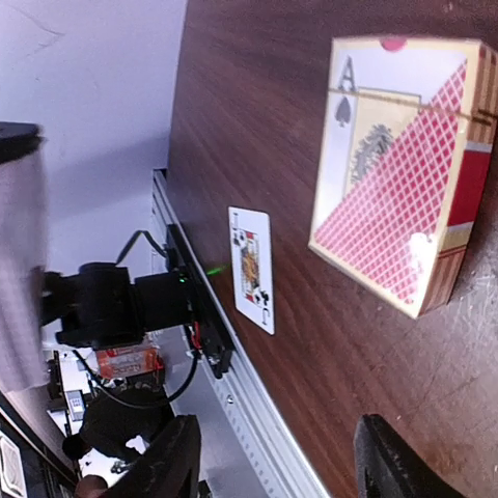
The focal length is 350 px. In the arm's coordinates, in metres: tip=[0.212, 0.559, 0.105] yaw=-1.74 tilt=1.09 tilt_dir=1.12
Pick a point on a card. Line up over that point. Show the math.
Card: at (249, 225)
Where the gripper would land: (439, 363)
Offset right in the image: about -0.162 m
Offset up in the image: about 0.043 m
Image right, in the arm's axes = (cos(yaw), sin(yaw)) = (cos(-1.74), sin(-1.74)) = (-0.168, -0.986)
Image up, in the arm's axes = (-sin(yaw), cos(yaw)) = (0.986, -0.168)
Move = offset right * image right + offset up * image up = -0.162 * (-0.168, -0.986) + 0.043 * (0.986, -0.168) = (0.070, 0.153) m
New position = tip + move = (0.212, 0.559) + (0.070, 0.153) = (0.282, 0.712) m
Distance to move = sqrt(0.070^2 + 0.153^2) = 0.168 m
Already lined up (within 0.02 m)? 0.168 >= 0.02, so no
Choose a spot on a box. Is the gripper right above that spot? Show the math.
Box: at (413, 103)
Where the gripper would land: (439, 363)
Offset right in the image: about 0.002 m
Offset up in the image: about 0.097 m
Image right, in the arm's axes = (cos(yaw), sin(yaw)) = (cos(-1.74), sin(-1.74)) = (-0.168, -0.986)
Image up, in the arm's axes = (-sin(yaw), cos(yaw)) = (0.986, -0.168)
Move = offset right * image right + offset up * image up = 0.002 * (-0.168, -0.986) + 0.097 * (0.986, -0.168) = (0.095, -0.018) m
New position = tip + move = (0.212, 0.559) + (0.095, -0.018) = (0.307, 0.541) m
Distance to move = sqrt(0.095^2 + (-0.018)^2) = 0.097 m
Lined up (within 0.02 m)? 0.097 >= 0.02, so no
